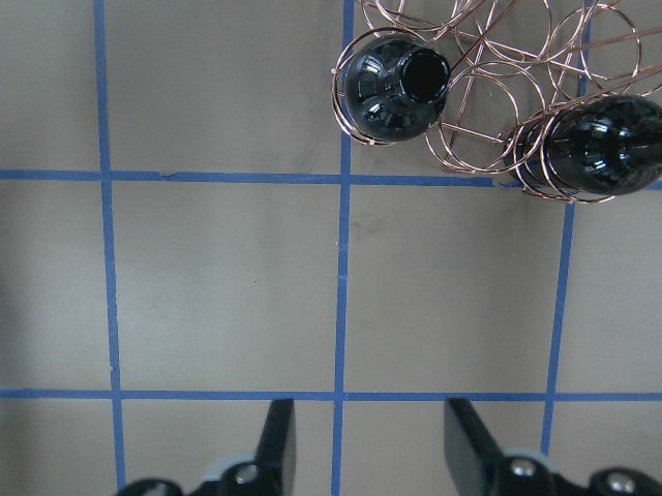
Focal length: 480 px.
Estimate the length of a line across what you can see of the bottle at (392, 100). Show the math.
Physical size ≈ 7.2 cm
Edges: (385, 139), (405, 34)
Apparent size = sqrt((405 - 385)^2 + (139 - 34)^2) = 107 px
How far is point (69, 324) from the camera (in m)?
0.52
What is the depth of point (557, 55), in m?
0.47
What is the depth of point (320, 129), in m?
0.49
